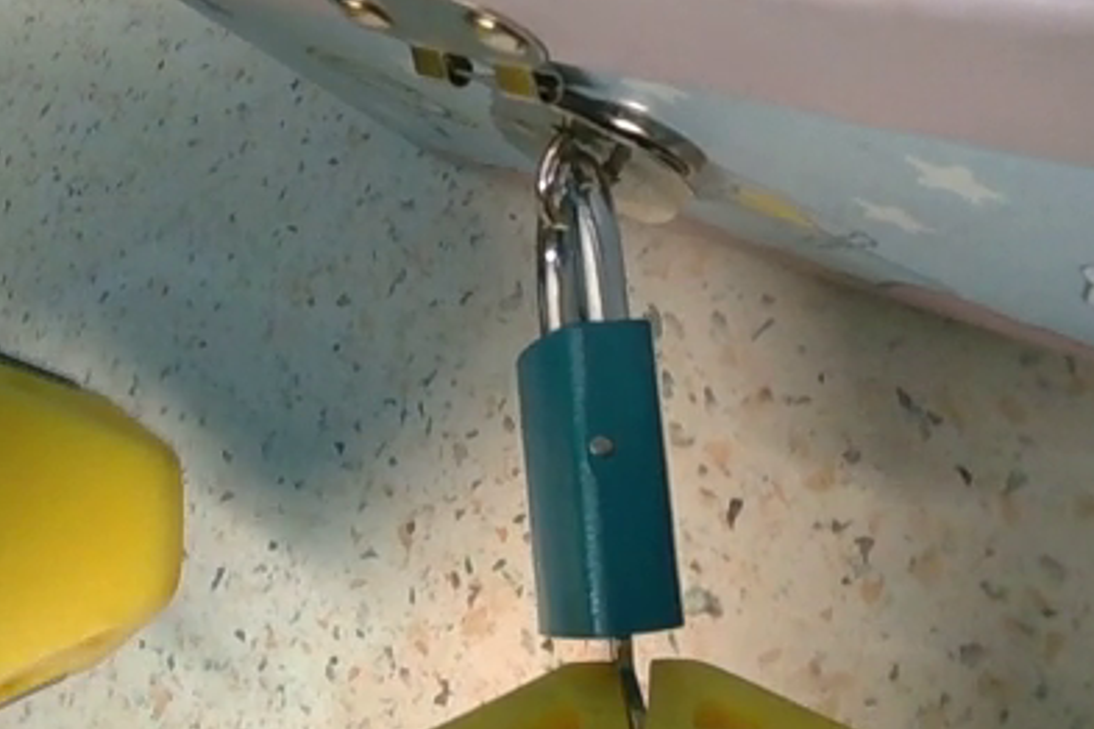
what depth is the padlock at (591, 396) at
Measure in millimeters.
I'd say 85mm.
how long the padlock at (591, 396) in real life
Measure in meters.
Approximately 0.044m.
